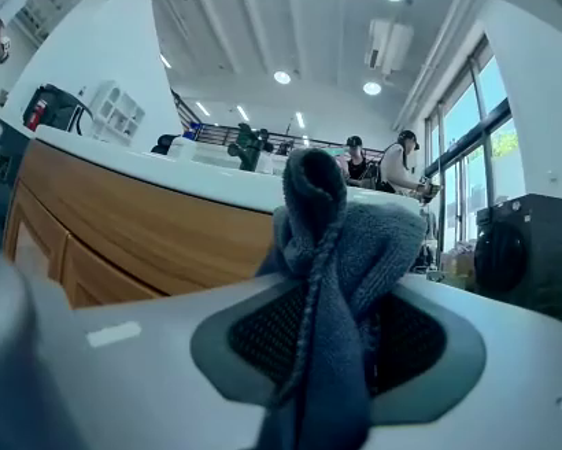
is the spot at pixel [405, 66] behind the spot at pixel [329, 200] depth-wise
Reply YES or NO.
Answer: YES
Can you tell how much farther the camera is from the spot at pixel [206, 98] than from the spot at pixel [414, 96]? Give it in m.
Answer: 2.95 m
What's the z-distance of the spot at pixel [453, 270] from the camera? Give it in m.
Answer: 1.84 m
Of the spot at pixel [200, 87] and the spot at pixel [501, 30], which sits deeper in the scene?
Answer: the spot at pixel [200, 87]
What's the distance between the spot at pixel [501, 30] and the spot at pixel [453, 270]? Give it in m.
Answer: 3.56 m
